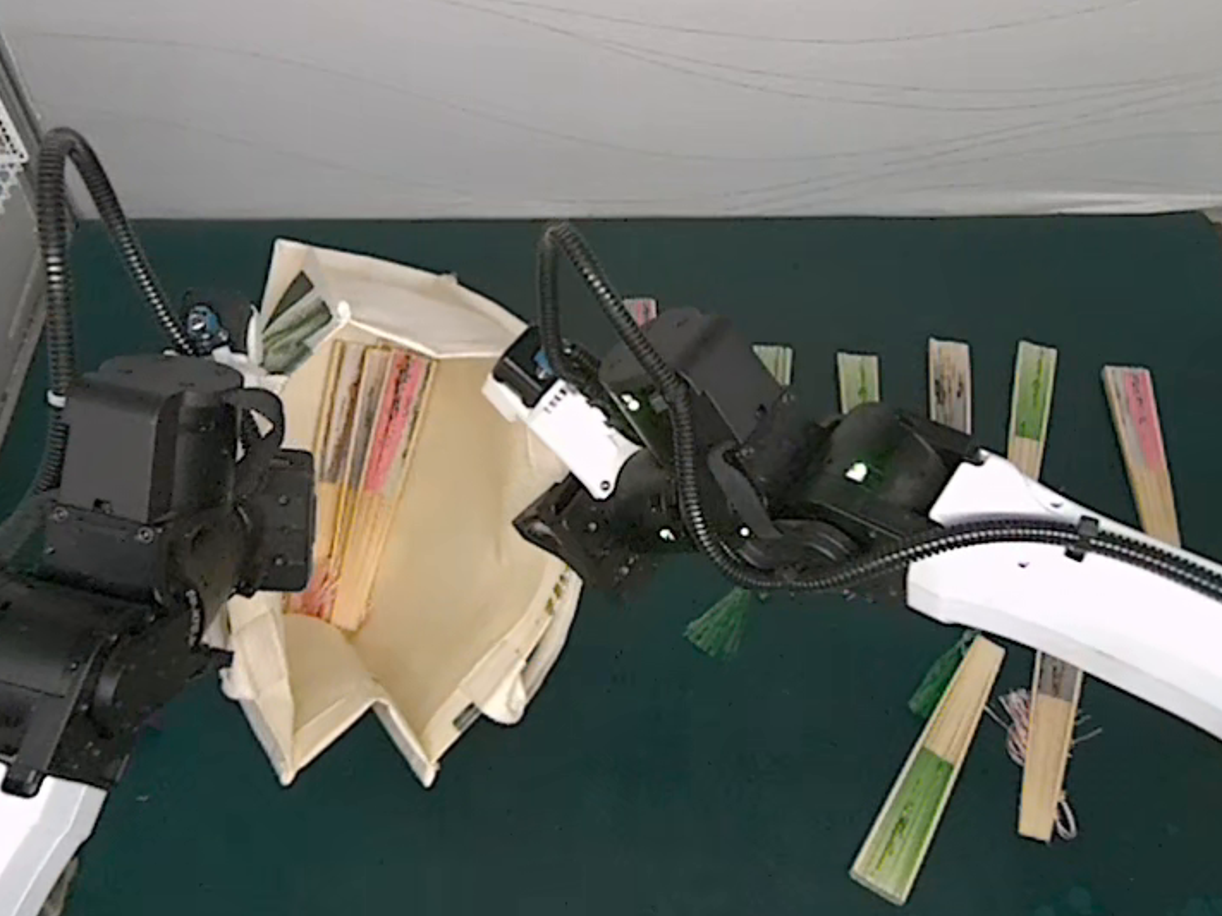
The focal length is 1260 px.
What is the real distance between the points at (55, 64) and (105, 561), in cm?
77.4
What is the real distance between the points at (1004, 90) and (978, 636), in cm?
75.6
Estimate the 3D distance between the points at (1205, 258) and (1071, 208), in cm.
13.6
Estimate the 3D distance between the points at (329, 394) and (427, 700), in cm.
25.4
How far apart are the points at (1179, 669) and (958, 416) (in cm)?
62.2
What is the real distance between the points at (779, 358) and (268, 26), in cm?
52.9
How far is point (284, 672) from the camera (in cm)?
70.7
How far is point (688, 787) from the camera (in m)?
0.893
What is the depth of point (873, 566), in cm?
51.0
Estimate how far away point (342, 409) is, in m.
0.917
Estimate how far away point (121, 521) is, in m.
0.489
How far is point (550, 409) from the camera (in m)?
0.672
